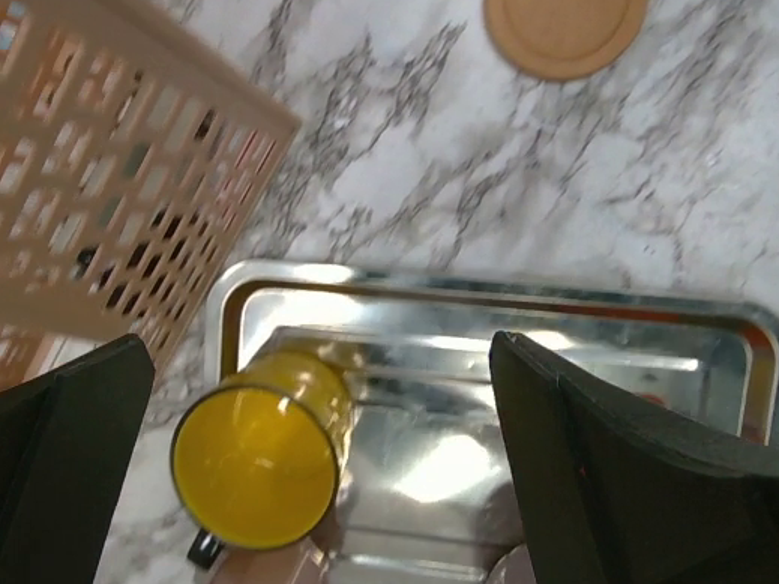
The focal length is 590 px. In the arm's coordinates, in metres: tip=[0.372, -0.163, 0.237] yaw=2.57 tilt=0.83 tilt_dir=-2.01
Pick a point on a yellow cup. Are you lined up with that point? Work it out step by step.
Yellow cup: at (260, 463)
Going straight down, the gripper lands at: (381, 285)
Offset right in the image ~ -0.059 m
Offset up in the image ~ -0.091 m
Image right, in the arm's axes = (cos(yaw), sin(yaw)) = (cos(2.57), sin(2.57)) = (-0.841, 0.541)
Image up, in the arm's axes = (-sin(yaw), cos(yaw)) = (-0.541, -0.841)
Move = offset right * image right + offset up * image up = -0.059 * (-0.841, 0.541) + (-0.091) * (-0.541, -0.841) = (0.099, 0.045) m
New position = tip + move = (0.372, -0.163) + (0.099, 0.045) = (0.471, -0.118) m
Distance to move = sqrt(0.099**2 + 0.045**2) = 0.109 m
Lined up (within 0.02 m)? 0.109 >= 0.02, so no
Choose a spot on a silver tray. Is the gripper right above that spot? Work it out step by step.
Silver tray: at (463, 287)
Going straight down, the gripper lands at: (381, 285)
Offset right in the image ~ 0.049 m
Offset up in the image ~ -0.001 m
Image right, in the arm's axes = (cos(yaw), sin(yaw)) = (cos(2.57), sin(2.57)) = (-0.841, 0.541)
Image up, in the arm's axes = (-sin(yaw), cos(yaw)) = (-0.541, -0.841)
Move = offset right * image right + offset up * image up = 0.049 * (-0.841, 0.541) + (-0.001) * (-0.541, -0.841) = (-0.041, 0.027) m
New position = tip + move = (0.372, -0.163) + (-0.041, 0.027) = (0.331, -0.136) m
Distance to move = sqrt((-0.041)**2 + 0.027**2) = 0.049 m
Lined up (within 0.02 m)? 0.049 >= 0.02, so no
